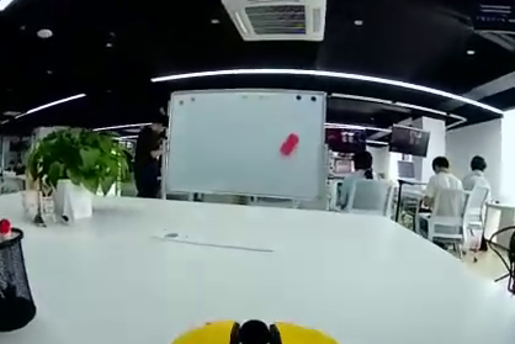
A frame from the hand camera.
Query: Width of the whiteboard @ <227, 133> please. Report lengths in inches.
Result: Just about 23.1 inches.
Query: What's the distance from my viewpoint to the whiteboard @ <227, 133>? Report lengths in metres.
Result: Looks like 1.409 metres.
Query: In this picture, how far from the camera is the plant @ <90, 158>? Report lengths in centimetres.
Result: Maybe 65.8 centimetres.
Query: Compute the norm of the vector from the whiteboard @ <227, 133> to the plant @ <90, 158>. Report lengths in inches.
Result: ~34.3 inches
